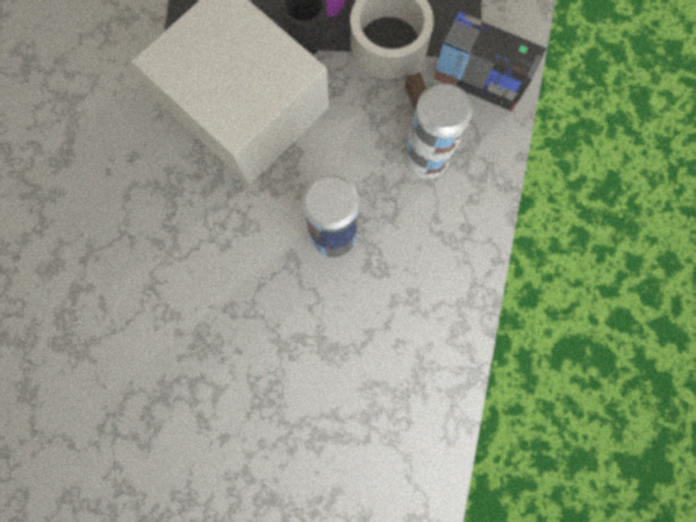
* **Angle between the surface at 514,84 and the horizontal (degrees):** 90
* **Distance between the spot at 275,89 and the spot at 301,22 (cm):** 9
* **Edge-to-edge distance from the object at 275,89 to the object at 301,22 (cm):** 2
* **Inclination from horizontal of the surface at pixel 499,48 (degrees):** 0
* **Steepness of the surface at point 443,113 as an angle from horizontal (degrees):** 0
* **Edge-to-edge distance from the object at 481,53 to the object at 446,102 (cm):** 7
